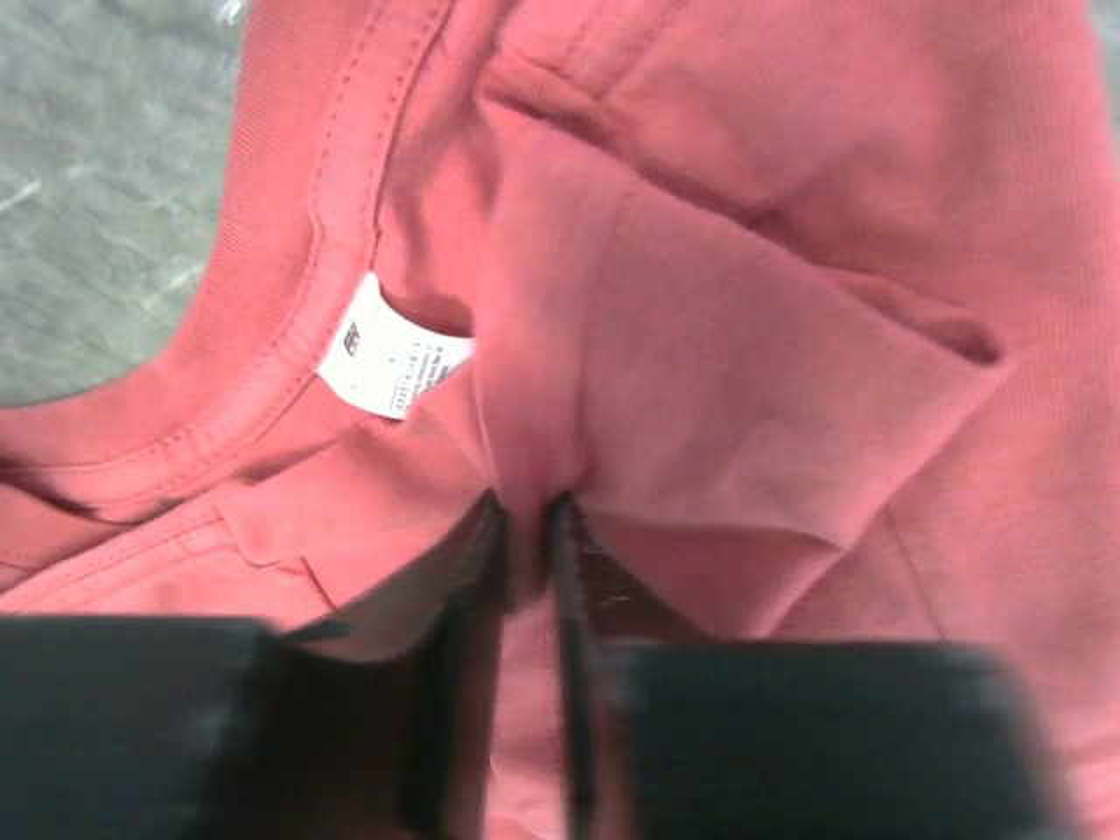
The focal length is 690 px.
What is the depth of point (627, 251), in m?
0.125
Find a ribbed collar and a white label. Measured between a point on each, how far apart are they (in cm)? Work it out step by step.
Ribbed collar: at (300, 263), depth ≈ 13.0 cm
White label: at (394, 359), depth ≈ 13.4 cm
Difference across the image ≈ 2.5 cm
Depth difference = 13.4 - 13.0 = 0.4 cm
Total distance = √(difference across the image² + depth difference²) = √(2.5² + 0.4²) = 2.5 cm
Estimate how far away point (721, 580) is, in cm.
15.1
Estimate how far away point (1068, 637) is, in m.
0.149
